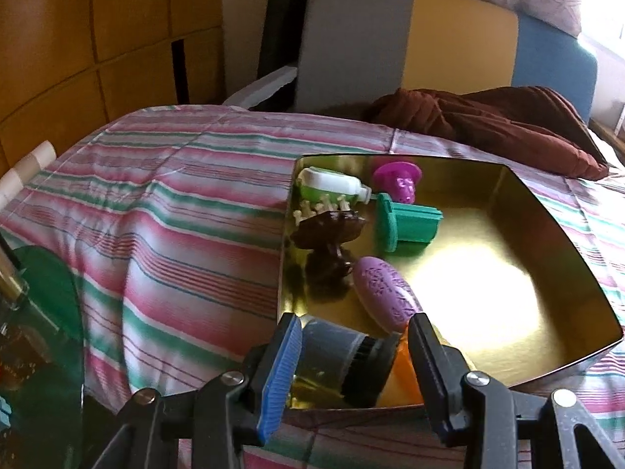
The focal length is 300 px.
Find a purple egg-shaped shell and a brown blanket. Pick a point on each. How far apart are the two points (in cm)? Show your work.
Purple egg-shaped shell: pixel (384, 292), depth: about 22.2 cm
Brown blanket: pixel (532, 129), depth: about 50.4 cm
Difference in the image plane: about 42.3 cm
Depth difference = 50.4 - 22.2 = 28.2 cm
Straight-line distance = sqrt(difference in the image plane^2 + depth difference^2) = sqrt(42.3^2 + 28.2^2) = 50.8 cm
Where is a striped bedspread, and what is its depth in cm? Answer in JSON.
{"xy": [164, 209], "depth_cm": 32.7}
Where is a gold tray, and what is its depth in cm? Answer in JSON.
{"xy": [502, 283], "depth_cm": 28.2}
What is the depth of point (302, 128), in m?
0.508
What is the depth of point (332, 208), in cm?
24.7
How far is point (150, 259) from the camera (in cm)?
26.6
